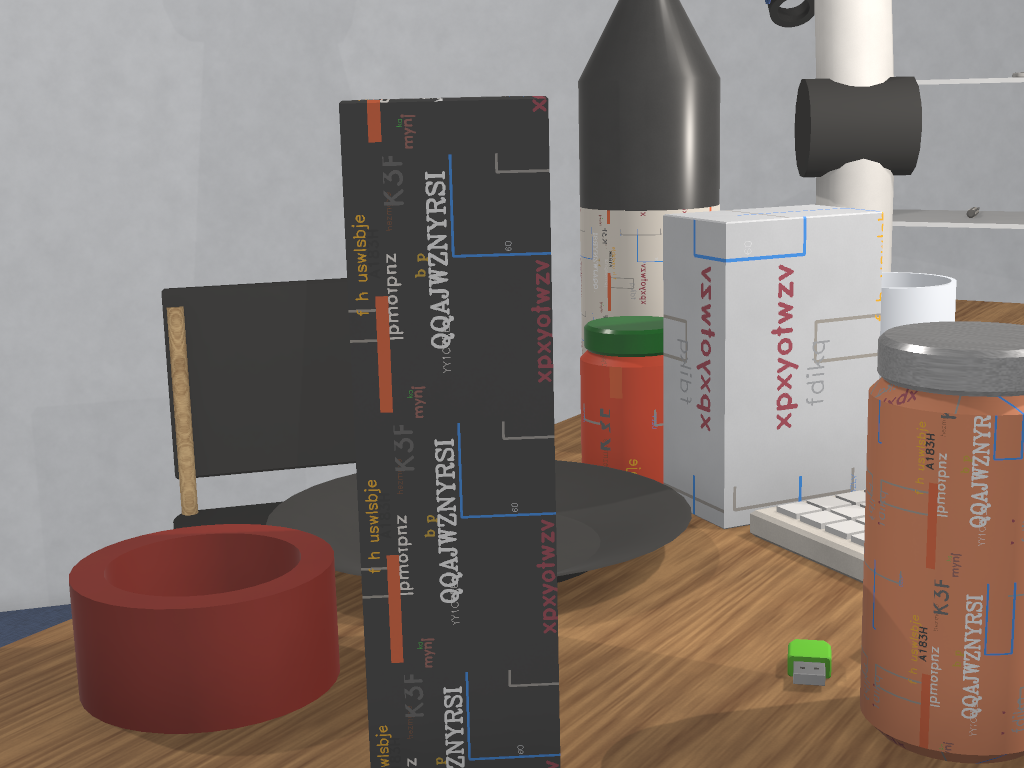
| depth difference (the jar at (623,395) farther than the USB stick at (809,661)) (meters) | 0.24 |
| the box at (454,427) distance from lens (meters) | 0.43 |
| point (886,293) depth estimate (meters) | 0.86 |
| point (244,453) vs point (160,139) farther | point (160,139) |
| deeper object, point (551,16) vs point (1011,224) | point (551,16) |
